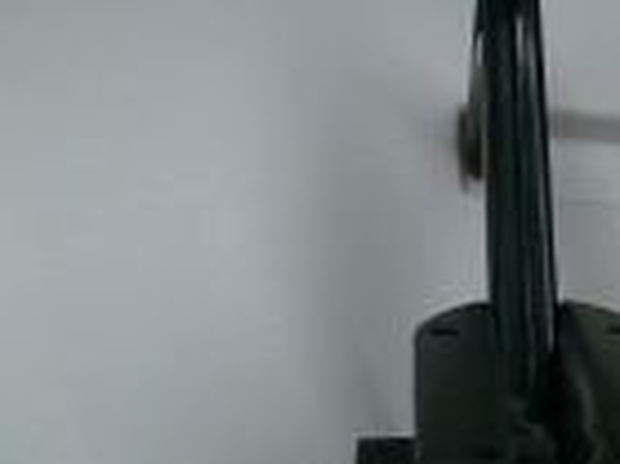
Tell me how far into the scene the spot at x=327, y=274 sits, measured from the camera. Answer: 16.5 centimetres
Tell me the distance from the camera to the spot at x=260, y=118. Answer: 17.3 centimetres
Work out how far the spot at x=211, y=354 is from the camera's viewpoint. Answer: 15.8 centimetres
